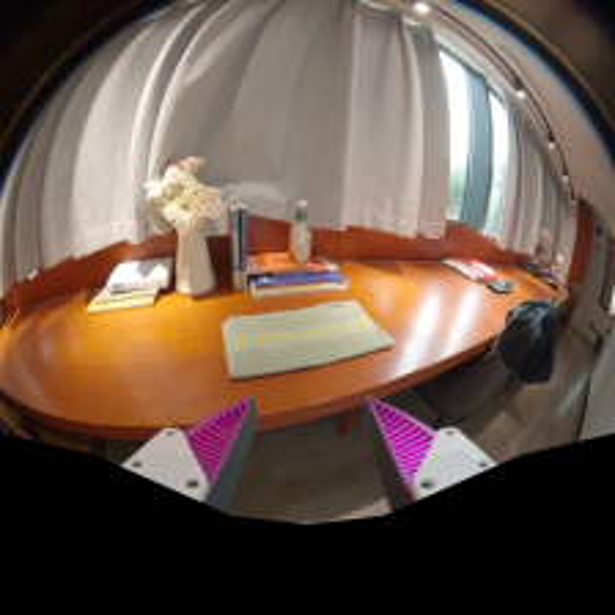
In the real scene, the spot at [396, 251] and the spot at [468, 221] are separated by 702 mm, point to point.
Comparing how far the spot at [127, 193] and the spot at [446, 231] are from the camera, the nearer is the spot at [127, 193].
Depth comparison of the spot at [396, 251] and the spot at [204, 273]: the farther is the spot at [396, 251].
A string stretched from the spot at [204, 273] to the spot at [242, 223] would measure 186 mm.
